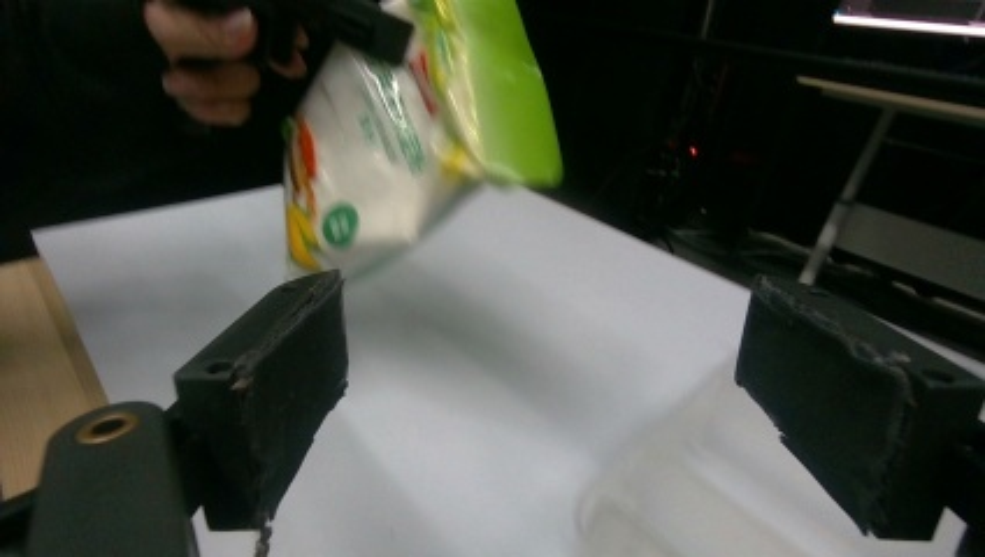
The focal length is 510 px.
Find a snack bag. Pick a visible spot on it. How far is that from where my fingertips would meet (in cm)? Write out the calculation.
Where the fingertips would meet: at (531, 307), depth ≈ 11.2 cm
Snack bag: at (414, 131), depth ≈ 26.1 cm
Forward = object depth − fingertip depth = 26.1 − 11.2 = 14.9 cm
Right of the fingertips ≈ -4.9 cm
Down from the fingertips ≈ -8.2 cm
Distance = √(forward² + right² + down²) = √(14.9² + (-4.9)² + (-8.2)²) = 17.7 cm
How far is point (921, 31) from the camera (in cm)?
126.7
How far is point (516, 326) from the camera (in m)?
0.42
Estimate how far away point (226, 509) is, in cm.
6.7
